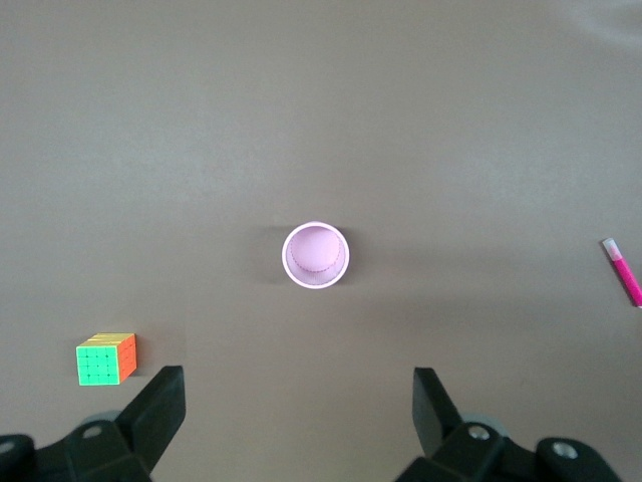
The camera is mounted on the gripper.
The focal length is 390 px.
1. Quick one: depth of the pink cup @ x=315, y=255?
roughly 60.9 cm
